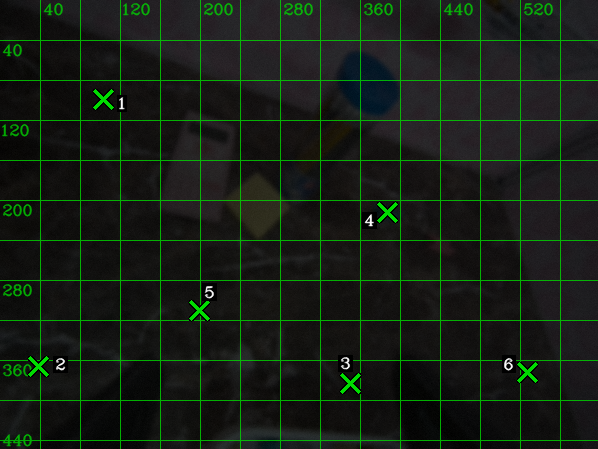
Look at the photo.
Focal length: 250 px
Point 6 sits 50 cm from the camera.
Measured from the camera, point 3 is 35 cm away.
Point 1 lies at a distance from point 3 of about 52 cm.
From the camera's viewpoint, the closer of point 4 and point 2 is point 2.
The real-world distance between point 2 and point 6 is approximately 74 cm.
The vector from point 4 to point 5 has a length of 35 cm.
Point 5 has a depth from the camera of 30 cm.
